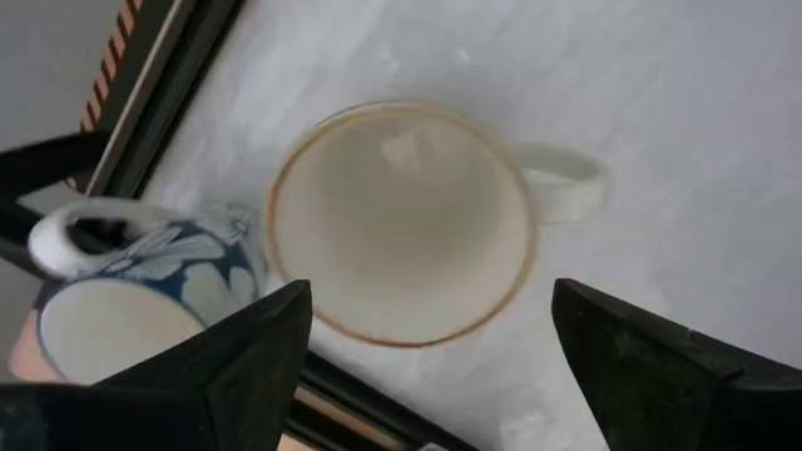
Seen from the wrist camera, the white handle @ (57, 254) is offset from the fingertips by 16 cm to the left.
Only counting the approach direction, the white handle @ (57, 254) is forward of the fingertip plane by 6 cm.
